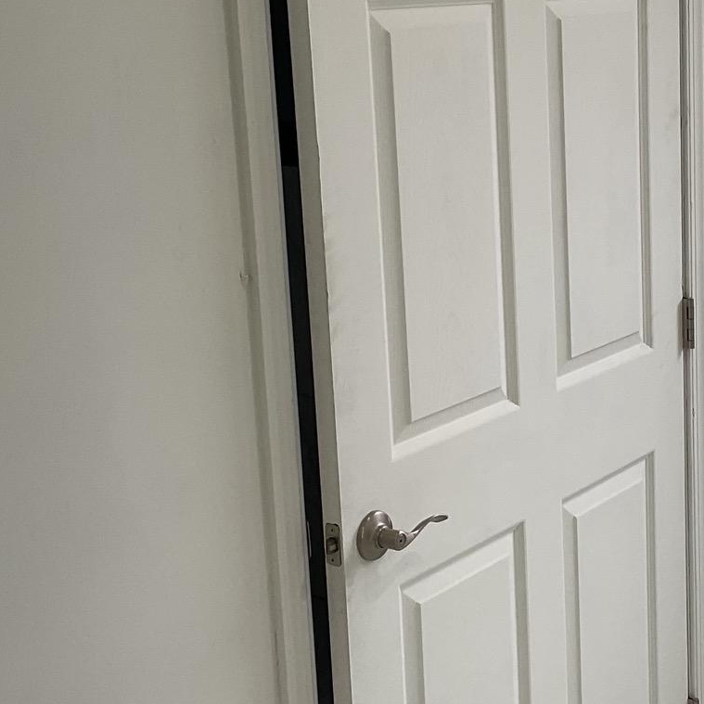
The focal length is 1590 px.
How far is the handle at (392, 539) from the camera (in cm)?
211.3
